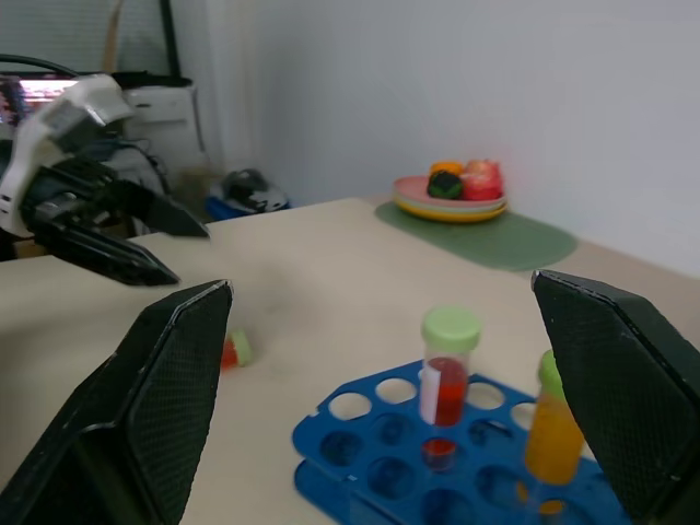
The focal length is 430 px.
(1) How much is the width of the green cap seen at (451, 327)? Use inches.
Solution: I'd put it at 1.3 inches.
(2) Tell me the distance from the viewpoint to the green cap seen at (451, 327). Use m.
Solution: Roughly 0.250 meters from the viewpoint.
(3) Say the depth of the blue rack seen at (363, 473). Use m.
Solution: It's roughly 0.244 meters from the lens.
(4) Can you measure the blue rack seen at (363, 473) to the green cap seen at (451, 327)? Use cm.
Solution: That's roughly 9.6 centimeters.
